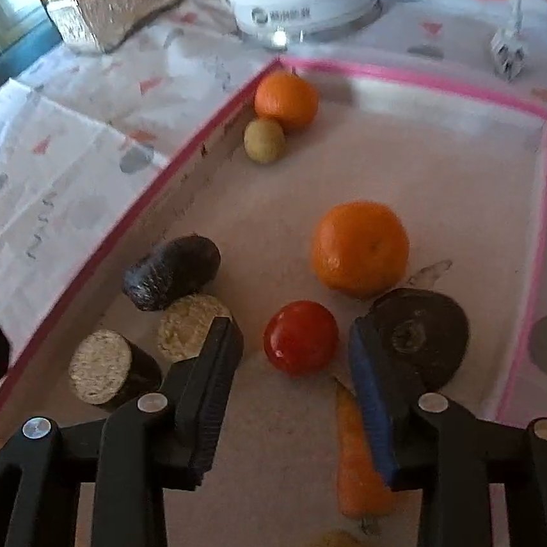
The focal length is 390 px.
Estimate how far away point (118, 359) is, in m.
0.141
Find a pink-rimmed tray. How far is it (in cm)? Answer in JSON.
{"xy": [541, 185], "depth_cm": 16.6}
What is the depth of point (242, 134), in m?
0.243
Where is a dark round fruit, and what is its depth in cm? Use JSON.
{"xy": [418, 340], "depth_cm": 13.0}
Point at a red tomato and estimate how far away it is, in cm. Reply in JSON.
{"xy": [300, 338], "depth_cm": 14.1}
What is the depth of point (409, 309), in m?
0.137
